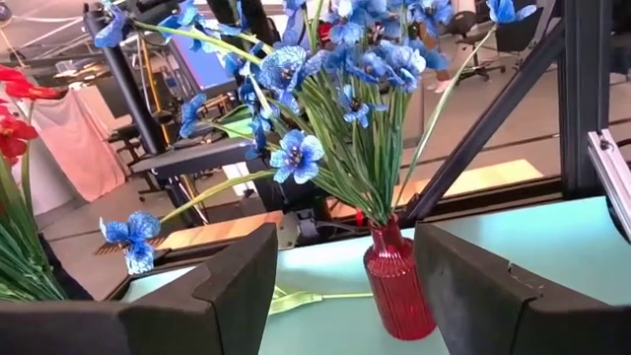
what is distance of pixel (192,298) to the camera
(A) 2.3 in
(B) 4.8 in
A
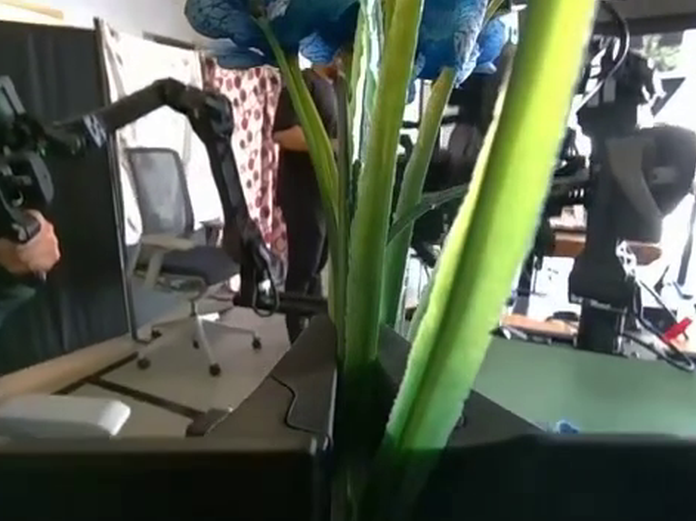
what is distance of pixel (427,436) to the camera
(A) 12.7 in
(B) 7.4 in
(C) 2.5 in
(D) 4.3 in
C
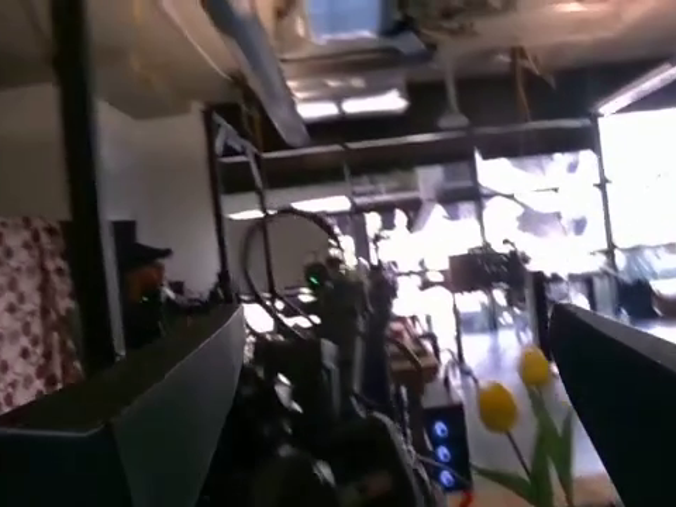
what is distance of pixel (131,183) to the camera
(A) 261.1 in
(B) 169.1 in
B
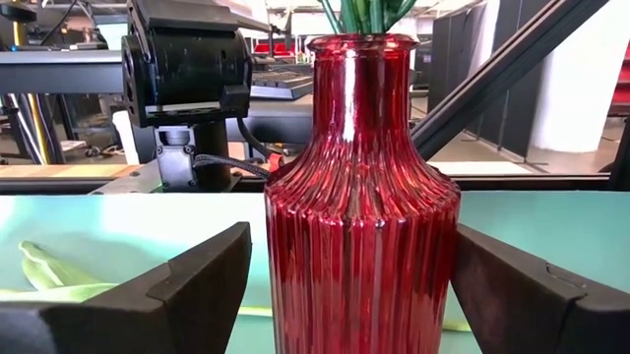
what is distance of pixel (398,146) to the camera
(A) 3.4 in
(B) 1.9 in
A
